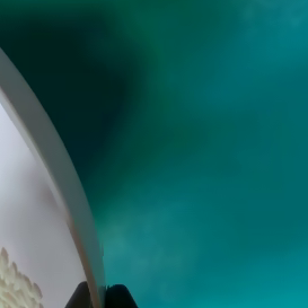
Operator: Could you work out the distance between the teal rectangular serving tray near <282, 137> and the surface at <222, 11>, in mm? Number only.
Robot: 53
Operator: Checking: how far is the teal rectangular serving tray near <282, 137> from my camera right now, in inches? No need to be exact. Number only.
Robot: 6
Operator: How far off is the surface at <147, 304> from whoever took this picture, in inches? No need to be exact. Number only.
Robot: 7
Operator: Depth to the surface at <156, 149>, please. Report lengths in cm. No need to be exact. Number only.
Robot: 16
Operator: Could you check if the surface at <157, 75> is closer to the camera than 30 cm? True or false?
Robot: True
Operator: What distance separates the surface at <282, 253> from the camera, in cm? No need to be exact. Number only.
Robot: 17
